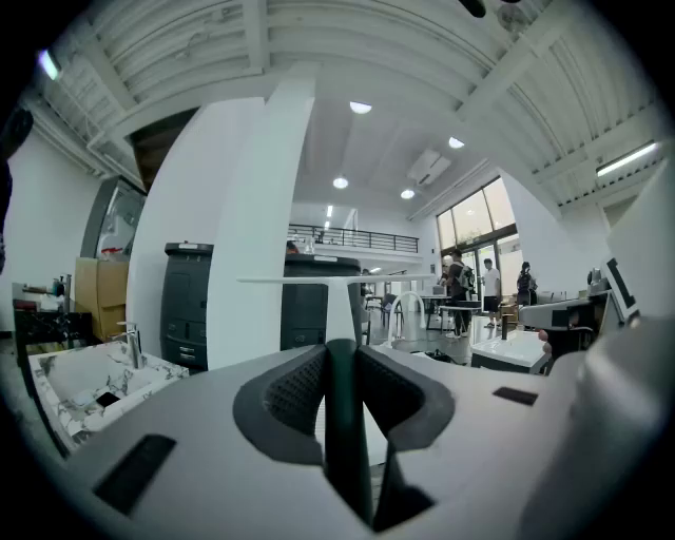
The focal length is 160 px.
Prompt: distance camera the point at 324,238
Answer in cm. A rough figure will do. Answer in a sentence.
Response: The point at 324,238 sits 638 centimeters from the camera.

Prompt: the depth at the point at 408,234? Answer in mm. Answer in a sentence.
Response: From where the picture was taken, the point at 408,234 is about 6678 millimeters away.

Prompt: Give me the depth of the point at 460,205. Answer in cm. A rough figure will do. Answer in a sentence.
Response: From the lens, the point at 460,205 is about 511 centimeters away.

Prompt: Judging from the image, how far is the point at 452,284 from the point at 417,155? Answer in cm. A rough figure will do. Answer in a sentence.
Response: The distance of the point at 452,284 from the point at 417,155 is about 423 centimeters.

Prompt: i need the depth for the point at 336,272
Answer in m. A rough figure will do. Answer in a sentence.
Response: The point at 336,272 sits 0.94 meters from the camera.

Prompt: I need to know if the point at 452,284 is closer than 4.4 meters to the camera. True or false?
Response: True

